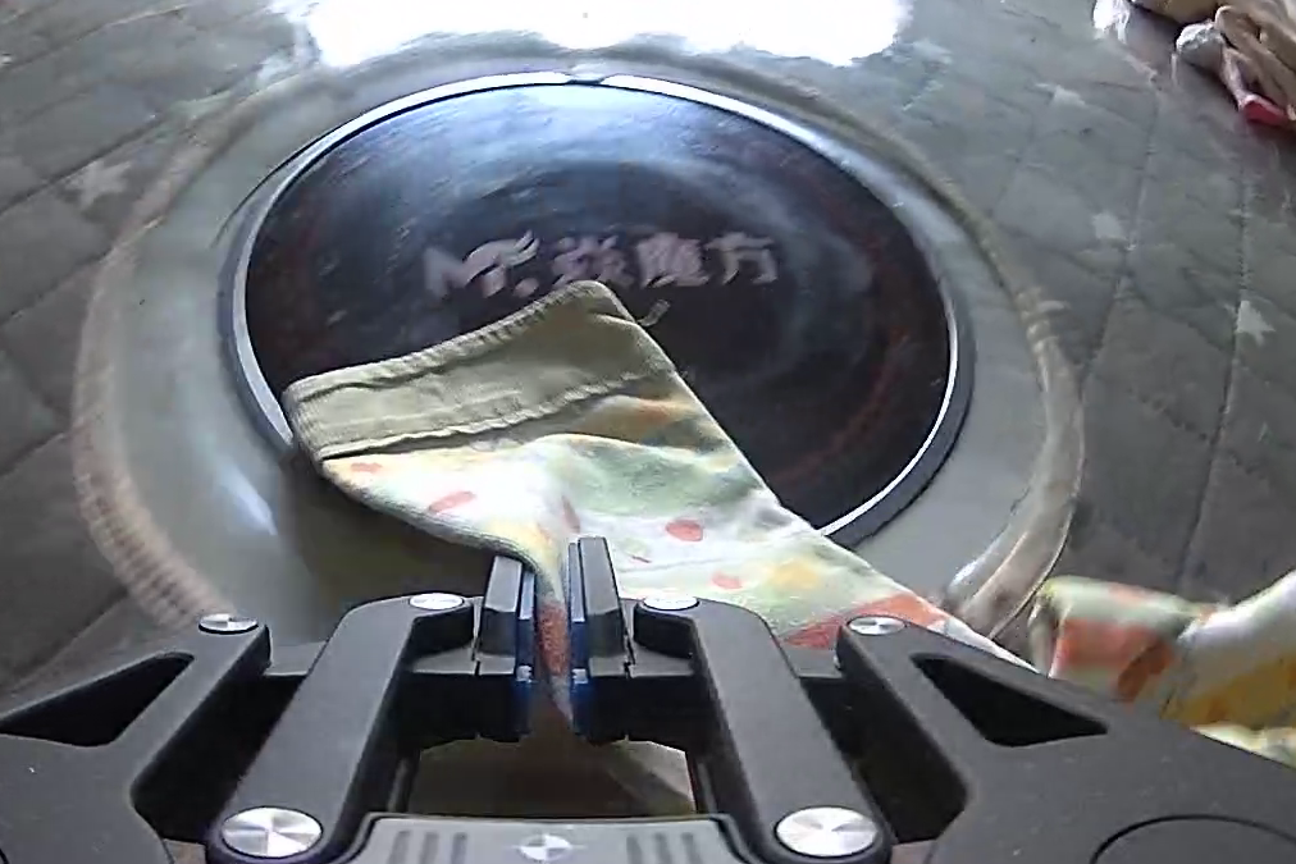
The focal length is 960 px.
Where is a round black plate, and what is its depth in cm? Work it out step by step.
Pixel: (801, 248)
Endpoints: (242, 217), (967, 355)
Size in the image = √((967 − 242)² + (355 − 217)²) = 738 px
Actual size ≈ 24.1 cm
Distance from the camera = focal length × actual size / size in the image = 960 × 24.1 / 738 = 31.3 cm
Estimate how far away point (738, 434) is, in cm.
25.4
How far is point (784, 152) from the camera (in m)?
0.356
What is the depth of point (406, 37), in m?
0.403
